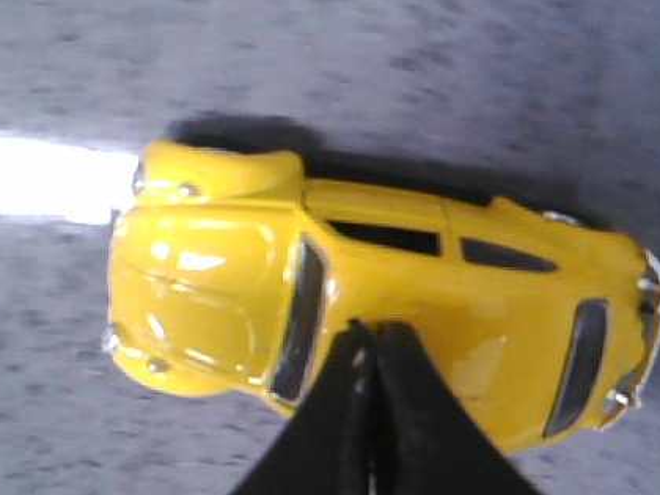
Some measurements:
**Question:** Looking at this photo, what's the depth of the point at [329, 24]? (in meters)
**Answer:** 0.14 m

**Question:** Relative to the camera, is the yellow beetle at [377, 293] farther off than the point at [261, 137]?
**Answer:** no

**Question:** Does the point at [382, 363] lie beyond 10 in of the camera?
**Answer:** no

